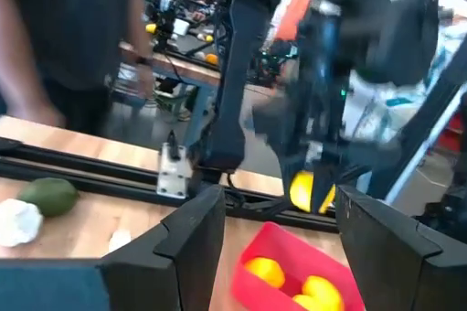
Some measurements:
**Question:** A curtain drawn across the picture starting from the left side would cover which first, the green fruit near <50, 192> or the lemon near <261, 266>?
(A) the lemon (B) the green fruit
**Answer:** B

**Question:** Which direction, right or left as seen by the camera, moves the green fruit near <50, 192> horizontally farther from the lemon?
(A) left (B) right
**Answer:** A

